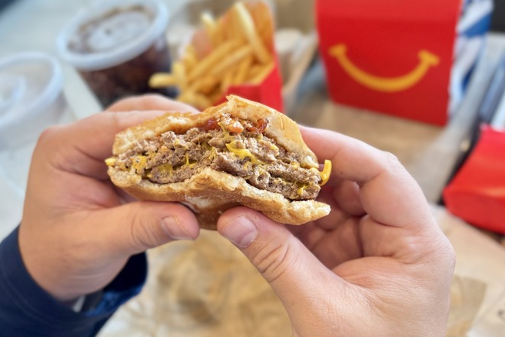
From the lens, the bottom bun is about 24.1 centimeters away.
Between the clear plastic lid at 6,101 and the beef patty at 222,155, the greater distance from the camera belongs to the clear plastic lid.
Between the point at 297,5 and the point at 280,125, the nearer to the camera turns out to be the point at 280,125.
In camera coordinates, the point at 354,112 has a depth of 49.0 centimeters.
The actual distance between the bottom bun at 221,197 and the clear plastic lid at 6,101 is close to 23.6 centimeters.
The point at 1,216 is at a depth of 48.3 centimeters.
Straight-line distance, the point at 297,5 to the beef patty at 222,155: 34.6 centimeters.
